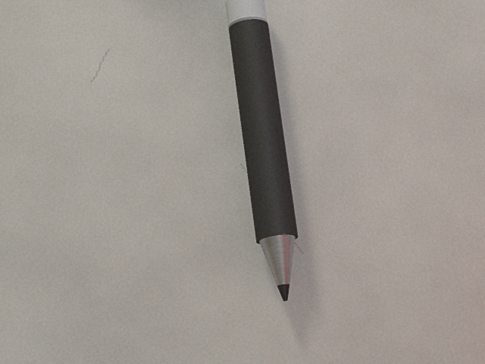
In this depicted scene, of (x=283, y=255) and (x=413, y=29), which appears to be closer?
(x=283, y=255)

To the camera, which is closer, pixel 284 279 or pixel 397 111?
pixel 284 279

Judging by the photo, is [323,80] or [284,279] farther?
[323,80]

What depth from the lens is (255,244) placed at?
415 mm

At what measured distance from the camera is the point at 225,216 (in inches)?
16.41

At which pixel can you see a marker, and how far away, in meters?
(263,136), 0.411 meters

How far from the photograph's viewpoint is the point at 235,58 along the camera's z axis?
1.389ft

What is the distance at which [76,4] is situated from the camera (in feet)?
1.430

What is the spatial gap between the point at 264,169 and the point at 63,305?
0.087 metres

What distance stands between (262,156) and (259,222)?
24 mm

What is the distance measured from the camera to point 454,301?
415mm

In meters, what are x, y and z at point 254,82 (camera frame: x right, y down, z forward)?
(0.004, -0.037, 0.417)

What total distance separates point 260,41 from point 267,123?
32 mm

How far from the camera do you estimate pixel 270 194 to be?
0.405 metres

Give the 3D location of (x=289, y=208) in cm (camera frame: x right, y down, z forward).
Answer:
(1.7, 0.9, 40.6)

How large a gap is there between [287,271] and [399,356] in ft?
0.169

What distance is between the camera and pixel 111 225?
41.2 centimetres

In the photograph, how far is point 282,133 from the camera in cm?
41.6
